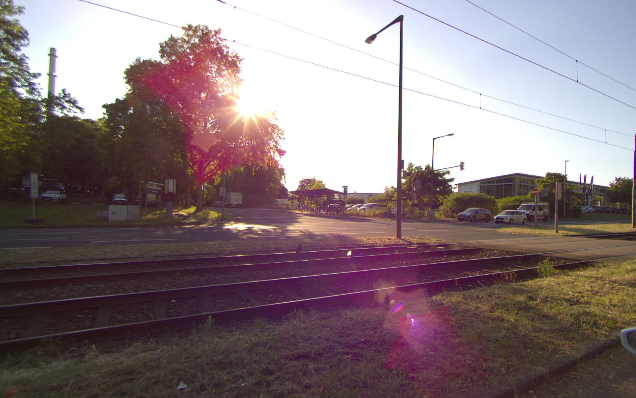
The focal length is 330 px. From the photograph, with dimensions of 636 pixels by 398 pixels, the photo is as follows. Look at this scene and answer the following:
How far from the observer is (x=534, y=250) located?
11.0m

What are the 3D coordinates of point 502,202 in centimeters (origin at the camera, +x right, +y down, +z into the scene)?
(3107, 15, 5558)

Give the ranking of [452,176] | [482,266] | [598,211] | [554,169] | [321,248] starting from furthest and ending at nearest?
[598,211]
[554,169]
[452,176]
[321,248]
[482,266]

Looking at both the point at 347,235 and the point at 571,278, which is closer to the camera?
the point at 571,278

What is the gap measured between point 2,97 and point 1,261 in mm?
24439

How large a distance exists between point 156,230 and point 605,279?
18.4 metres

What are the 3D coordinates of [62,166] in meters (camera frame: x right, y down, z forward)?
(-41.31, -5.38, 52.13)

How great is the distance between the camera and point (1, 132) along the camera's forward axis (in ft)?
81.5

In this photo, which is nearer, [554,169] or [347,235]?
[347,235]

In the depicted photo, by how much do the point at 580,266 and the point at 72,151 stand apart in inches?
2613

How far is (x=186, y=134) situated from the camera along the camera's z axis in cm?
3554

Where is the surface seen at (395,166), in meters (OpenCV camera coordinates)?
(3.43, -1.52, 14.90)

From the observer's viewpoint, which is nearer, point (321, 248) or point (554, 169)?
point (321, 248)

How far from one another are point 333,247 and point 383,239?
113 inches

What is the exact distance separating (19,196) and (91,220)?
2544cm

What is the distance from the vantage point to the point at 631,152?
29385mm

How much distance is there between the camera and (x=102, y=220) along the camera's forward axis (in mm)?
22635

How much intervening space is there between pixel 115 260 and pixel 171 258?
1.33m

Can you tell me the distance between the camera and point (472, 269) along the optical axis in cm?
818

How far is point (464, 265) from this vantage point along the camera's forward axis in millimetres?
8761

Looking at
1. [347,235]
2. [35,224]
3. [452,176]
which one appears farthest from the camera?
[452,176]

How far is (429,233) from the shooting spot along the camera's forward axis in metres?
17.5

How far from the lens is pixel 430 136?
137 ft
